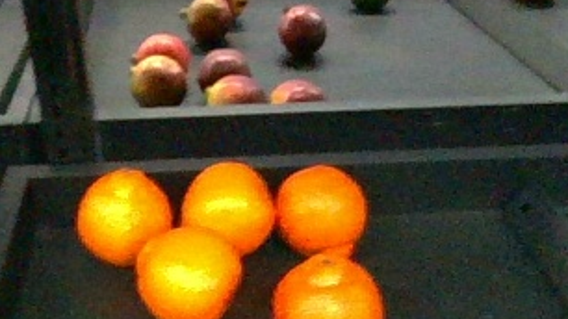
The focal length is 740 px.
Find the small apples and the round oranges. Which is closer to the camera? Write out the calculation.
Small apples: at (223, 71), depth ≈ 106.8 cm
Round oranges: at (190, 275), depth ≈ 64.0 cm
Comparison: 64.0 < 106.8
Closer to the camera: round oranges
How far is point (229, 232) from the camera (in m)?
0.728
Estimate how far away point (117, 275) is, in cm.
74.7
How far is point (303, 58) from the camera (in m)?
1.193
